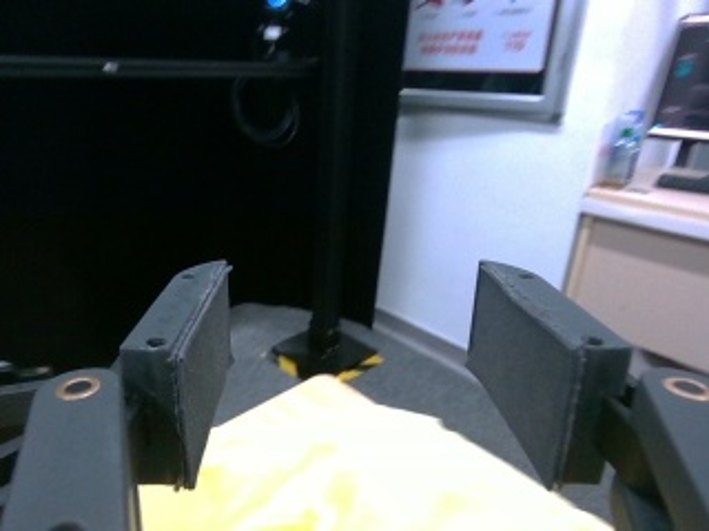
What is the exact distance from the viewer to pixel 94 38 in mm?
1055

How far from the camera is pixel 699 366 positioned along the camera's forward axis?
52.41 inches

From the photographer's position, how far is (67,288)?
121.5 centimetres

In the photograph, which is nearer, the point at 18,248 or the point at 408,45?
the point at 18,248

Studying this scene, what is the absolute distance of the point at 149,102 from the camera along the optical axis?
3.963 ft

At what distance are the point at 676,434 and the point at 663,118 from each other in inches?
72.17

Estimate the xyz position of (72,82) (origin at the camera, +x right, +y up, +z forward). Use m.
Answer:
(-0.656, 0.425, 1.057)

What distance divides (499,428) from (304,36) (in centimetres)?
134.1

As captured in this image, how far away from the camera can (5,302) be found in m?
1.11

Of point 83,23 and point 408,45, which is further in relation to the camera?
point 408,45

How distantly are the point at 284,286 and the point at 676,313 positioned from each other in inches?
47.42

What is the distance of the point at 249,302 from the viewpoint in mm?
1747

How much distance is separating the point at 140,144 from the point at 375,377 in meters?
1.08

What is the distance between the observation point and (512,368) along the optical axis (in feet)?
0.29

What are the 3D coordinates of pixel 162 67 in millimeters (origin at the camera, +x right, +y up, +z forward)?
(-475, 492, 1149)

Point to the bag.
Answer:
(364,470)

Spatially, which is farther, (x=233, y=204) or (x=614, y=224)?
(x=233, y=204)

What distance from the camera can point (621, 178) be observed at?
4.602ft
